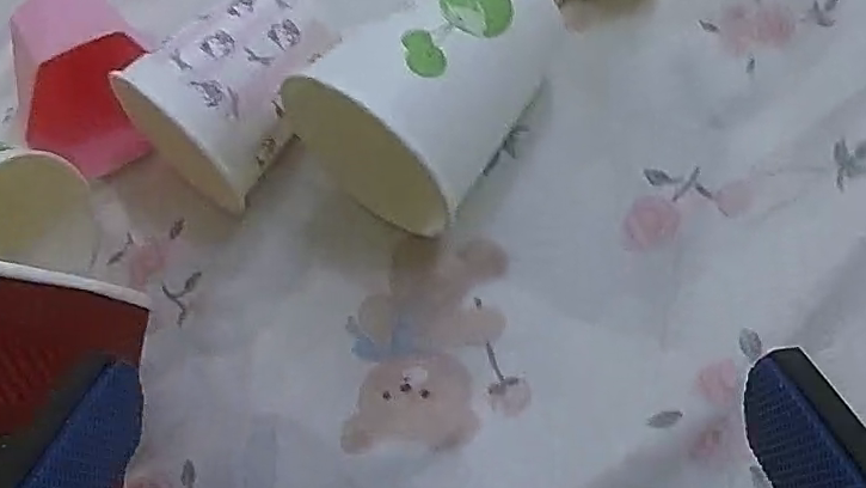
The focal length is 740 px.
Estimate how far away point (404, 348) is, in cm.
23.4
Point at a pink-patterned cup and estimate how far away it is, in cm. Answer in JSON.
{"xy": [222, 89], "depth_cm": 24.2}
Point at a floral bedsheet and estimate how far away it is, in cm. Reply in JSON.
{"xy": [831, 130], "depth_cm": 23.0}
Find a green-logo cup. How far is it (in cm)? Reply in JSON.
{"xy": [425, 101], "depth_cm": 21.1}
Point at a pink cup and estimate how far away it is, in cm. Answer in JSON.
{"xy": [73, 77], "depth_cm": 26.1}
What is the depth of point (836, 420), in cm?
8.5
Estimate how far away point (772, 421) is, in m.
0.10
